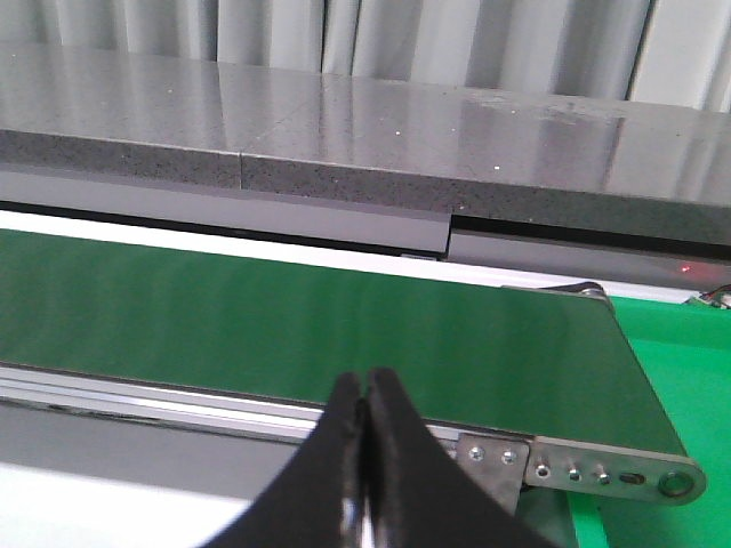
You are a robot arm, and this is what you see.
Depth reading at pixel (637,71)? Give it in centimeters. approximately 107.4 centimetres
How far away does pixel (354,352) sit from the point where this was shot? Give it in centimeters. approximately 32.6 centimetres
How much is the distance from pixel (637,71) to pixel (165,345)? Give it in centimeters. approximately 106.5 centimetres
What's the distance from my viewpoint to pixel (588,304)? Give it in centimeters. approximately 39.7 centimetres
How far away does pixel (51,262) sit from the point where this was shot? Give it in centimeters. approximately 39.9 centimetres
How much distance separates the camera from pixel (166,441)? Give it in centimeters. approximately 34.7 centimetres
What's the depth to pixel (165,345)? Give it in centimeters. approximately 31.9 centimetres
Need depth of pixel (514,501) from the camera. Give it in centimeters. approximately 28.6 centimetres
